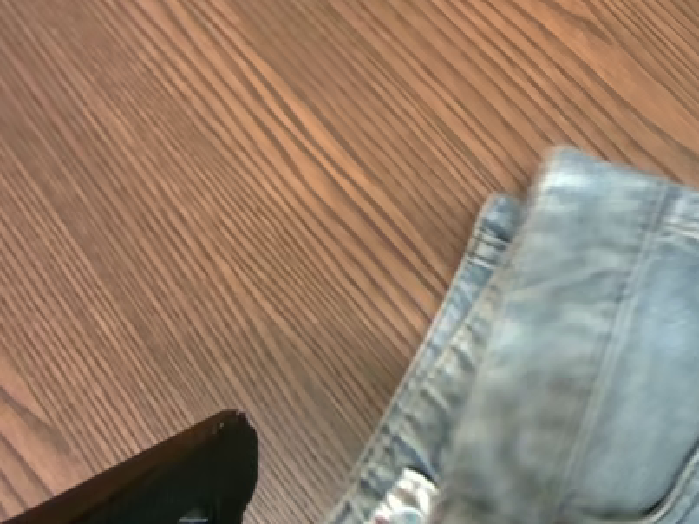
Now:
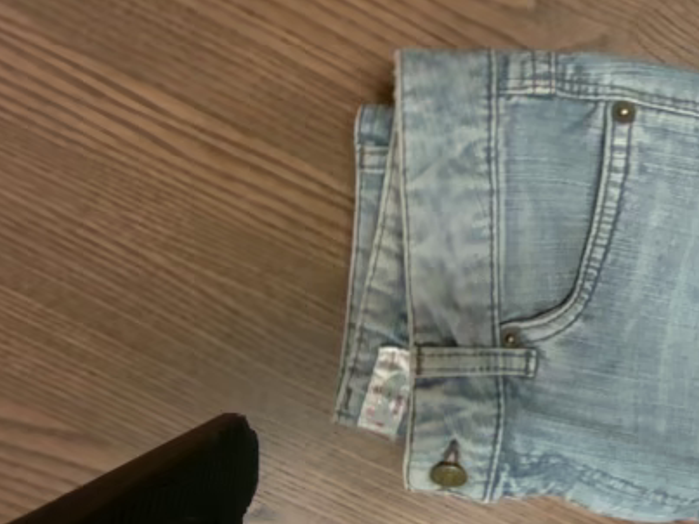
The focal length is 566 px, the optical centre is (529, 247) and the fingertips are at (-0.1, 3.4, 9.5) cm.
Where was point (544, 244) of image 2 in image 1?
[647, 425]
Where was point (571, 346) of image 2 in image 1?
out of view
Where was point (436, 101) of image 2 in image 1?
[581, 210]
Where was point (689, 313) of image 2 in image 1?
out of view
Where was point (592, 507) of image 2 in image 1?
out of view
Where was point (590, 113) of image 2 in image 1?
out of view
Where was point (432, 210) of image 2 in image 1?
[530, 333]
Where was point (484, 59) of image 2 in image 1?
[652, 185]
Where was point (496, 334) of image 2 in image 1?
[551, 518]
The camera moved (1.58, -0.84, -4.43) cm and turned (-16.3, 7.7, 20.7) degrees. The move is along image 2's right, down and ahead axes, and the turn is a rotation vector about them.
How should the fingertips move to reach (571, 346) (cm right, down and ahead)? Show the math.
Match in image 1: out of view, so can't triangulate
Depth ≈ 27.5 cm
Right of the camera = (x - centre x) × depth / focal length = (571 - 529) × 27.5 / 566 = 2.0 cm
Down from the camera = (y - centre y) × depth / focal length = (346 - 247) × 27.5 / 566 = 4.8 cm
From the fingertips = (right, down, depth) - fingertips = (2.0, 4.8, 27.5) - (-0.1, 3.4, 9.5) = (2.1, 1.4, 18.0) cm
Between the fingers? no
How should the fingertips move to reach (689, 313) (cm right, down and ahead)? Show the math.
Match in image 1: out of view, so can't triangulate
Depth ≈ 28.0 cm
Right of the camera = (x - centre x) × depth / focal length = (689 - 529) × 28.0 / 566 = 7.9 cm
Down from the camera = (y - centre y) × depth / focal length = (313 - 247) × 28.0 / 566 = 3.3 cm
From the fingertips = (right, down, depth) - fingertips = (7.9, 3.3, 28.0) - (-0.1, 3.4, 9.5) = (8.0, -0.1, 18.5) cm
Between the fingers? no
